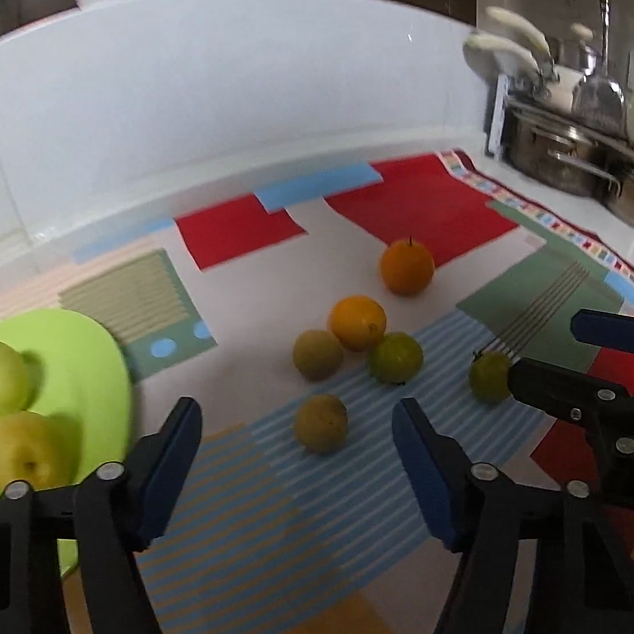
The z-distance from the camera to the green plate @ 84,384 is 17.8 centimetres.
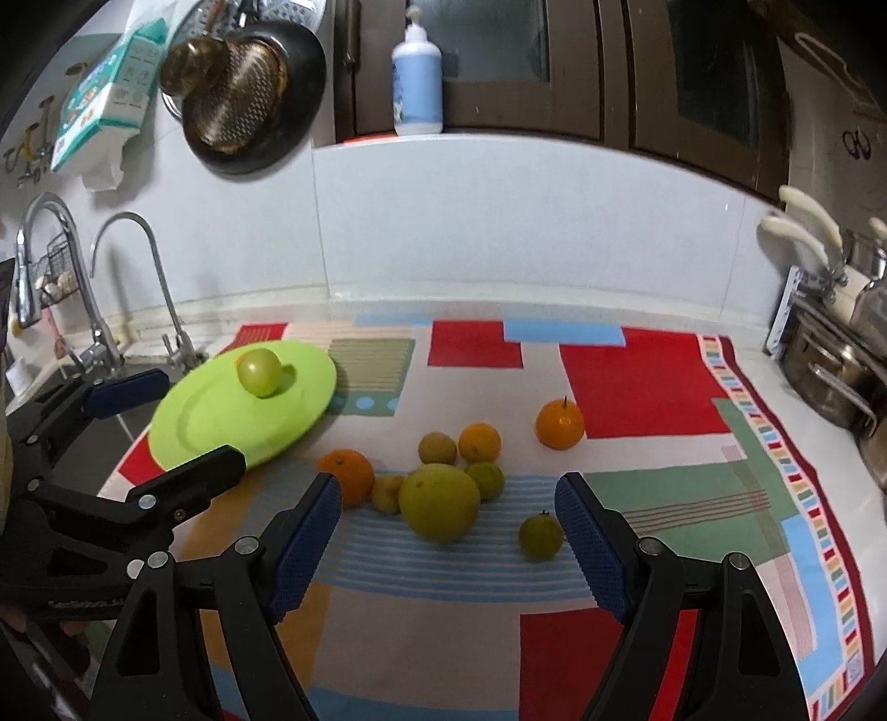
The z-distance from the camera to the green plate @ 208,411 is 30.0 centimetres.
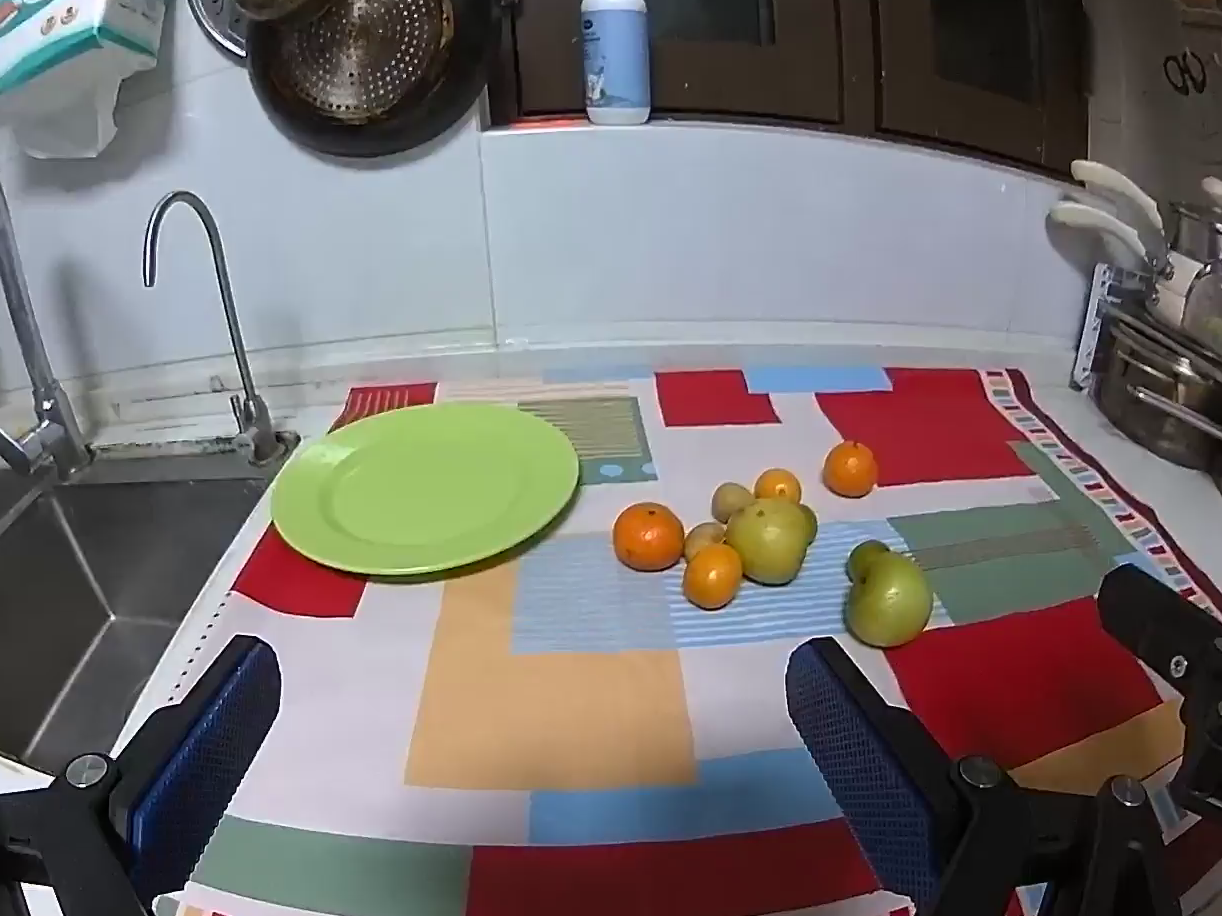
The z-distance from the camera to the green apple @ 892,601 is 26.4 centimetres.
